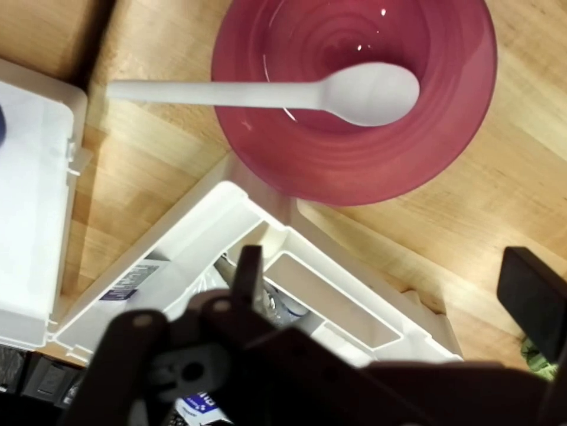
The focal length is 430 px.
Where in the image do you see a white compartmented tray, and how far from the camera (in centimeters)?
(347,268), 26.2 centimeters

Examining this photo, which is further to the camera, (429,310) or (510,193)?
(429,310)

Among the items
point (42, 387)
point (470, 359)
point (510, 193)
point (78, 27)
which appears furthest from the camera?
point (42, 387)

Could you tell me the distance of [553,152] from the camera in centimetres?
24.3

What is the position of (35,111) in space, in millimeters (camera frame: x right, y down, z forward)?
(-136, -56, 244)

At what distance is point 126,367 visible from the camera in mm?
91

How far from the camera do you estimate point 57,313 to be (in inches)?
13.33

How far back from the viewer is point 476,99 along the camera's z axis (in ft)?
0.618

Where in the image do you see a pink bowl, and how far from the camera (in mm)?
(349,171), 233 mm

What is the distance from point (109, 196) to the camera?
284 mm

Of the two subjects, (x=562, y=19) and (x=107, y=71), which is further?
(x=107, y=71)

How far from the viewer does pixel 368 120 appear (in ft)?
0.731

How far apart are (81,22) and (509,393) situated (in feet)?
0.773

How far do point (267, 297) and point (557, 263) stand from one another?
0.669ft

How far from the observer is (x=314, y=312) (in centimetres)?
27.4

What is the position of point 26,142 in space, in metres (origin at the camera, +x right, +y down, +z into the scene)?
(-0.149, -0.041, 0.259)

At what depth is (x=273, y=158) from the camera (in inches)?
8.72

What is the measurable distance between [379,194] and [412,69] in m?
0.065

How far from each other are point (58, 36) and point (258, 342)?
20.5cm

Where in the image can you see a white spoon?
(374,94)
